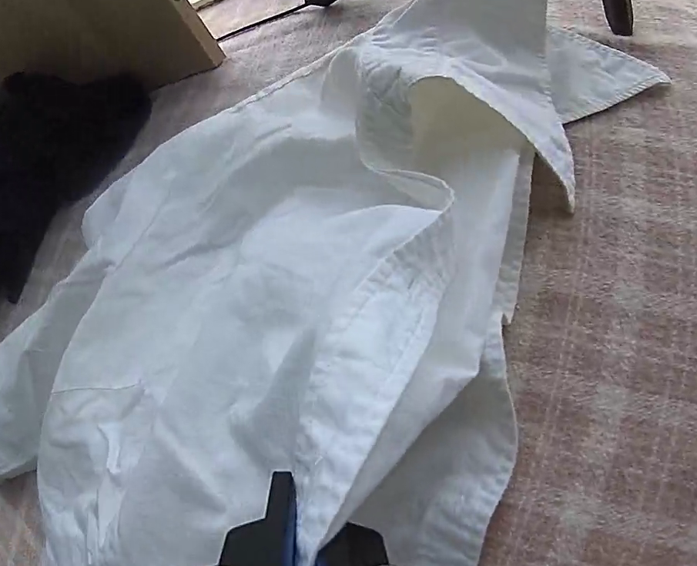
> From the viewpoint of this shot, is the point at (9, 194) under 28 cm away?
Nope
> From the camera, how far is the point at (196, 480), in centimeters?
15.5 cm
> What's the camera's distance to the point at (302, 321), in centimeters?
17.4 cm
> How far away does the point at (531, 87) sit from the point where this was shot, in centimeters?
19.6 cm
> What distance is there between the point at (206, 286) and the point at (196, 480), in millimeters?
92 mm
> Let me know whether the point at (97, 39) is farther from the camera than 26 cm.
Yep
